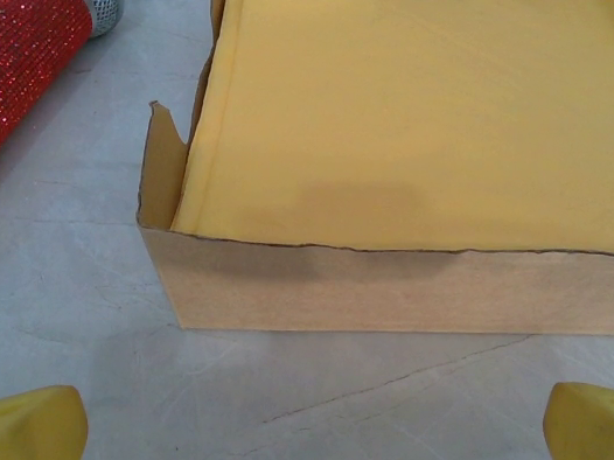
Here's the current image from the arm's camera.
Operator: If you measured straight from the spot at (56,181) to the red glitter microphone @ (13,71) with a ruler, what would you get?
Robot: ~5.1 cm
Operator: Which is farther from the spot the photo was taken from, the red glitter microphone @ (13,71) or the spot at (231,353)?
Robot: The red glitter microphone @ (13,71)
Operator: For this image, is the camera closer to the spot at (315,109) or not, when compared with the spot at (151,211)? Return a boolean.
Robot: False
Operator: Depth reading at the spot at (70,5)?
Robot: ~22.9 cm
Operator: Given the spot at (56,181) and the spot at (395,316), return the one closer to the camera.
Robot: The spot at (395,316)
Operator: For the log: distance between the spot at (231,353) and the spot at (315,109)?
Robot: ~10.2 cm
